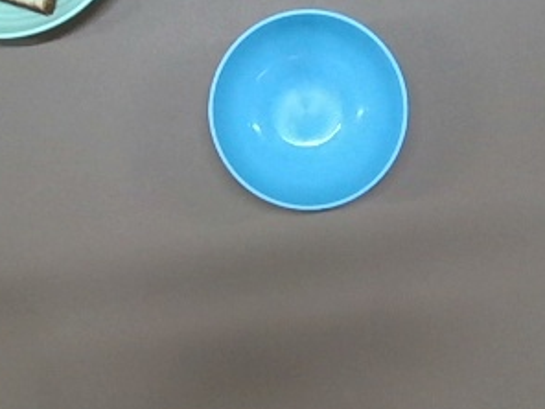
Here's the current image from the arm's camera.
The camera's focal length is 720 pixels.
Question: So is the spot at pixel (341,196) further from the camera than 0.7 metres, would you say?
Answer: Nope

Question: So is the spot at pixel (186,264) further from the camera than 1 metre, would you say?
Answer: Nope

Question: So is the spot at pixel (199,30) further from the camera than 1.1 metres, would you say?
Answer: Nope

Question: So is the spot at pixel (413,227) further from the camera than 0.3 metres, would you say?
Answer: Yep

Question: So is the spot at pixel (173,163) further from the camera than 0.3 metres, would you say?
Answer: Yep

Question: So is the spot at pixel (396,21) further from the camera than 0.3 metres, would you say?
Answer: Yep

